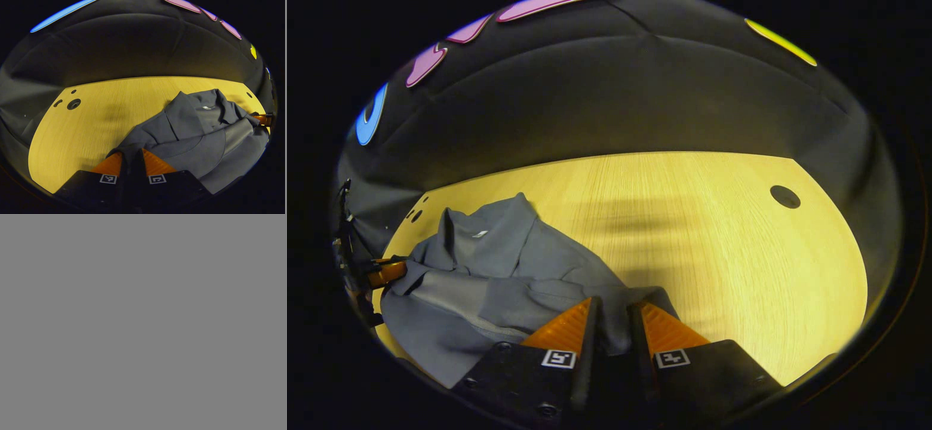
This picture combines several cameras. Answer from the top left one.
Query: Estimate, in the real 3D scene, the distance from the surface at (142,74) to the grey collared garment seen at (196,130). Round it.
Result: 27 cm
Query: Q: distance between the surface at (142,179) and the wooden table seen at (86,124)? Round it.
Result: 19 cm
Query: How far does the surface at (114,85) sit from the surface at (106,80)? Round it.
Result: 6 cm
Query: Would the surface at (114,85) be farther from the viewpoint than the grey collared garment seen at (196,130)?
Result: yes
Query: the depth at the surface at (104,133)? Round it.
Result: 18 cm
Query: How far from the camera would you say the wooden table seen at (86,124) is? Round it.
Result: 19 cm
